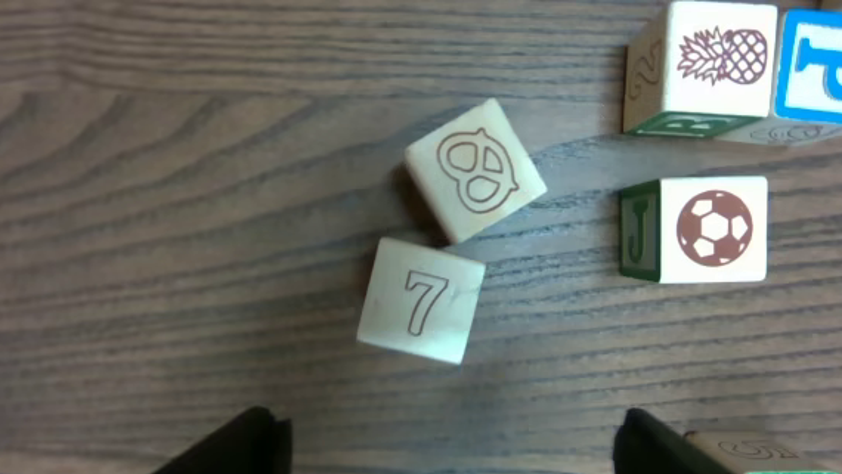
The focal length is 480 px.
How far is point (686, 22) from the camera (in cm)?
12.9
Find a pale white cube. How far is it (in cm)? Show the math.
Pixel: (426, 281)
Opposite edges: (368, 288), (472, 314)
Size in pixels = sqrt((472 - 368)**2 + (314 - 288)**2) = 107 px
Physical size ~ 2.9 cm
Distance = focal length * physical size / size in pixels = 480 * 2.9 / 107 = 13.0 cm
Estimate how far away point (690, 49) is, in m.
0.130
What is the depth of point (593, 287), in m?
0.162
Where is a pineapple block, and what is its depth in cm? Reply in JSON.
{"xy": [697, 73], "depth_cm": 13.0}
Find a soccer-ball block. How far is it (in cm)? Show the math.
Pixel: (695, 219)
Opposite edges: (692, 177), (694, 280)
Size in pixels = sqrt((694 - 692)**2 + (280 - 177)**2) = 103 px
Physical size ~ 2.9 cm
Distance = focal length * physical size / size in pixels = 480 * 2.9 / 103 = 13.5 cm
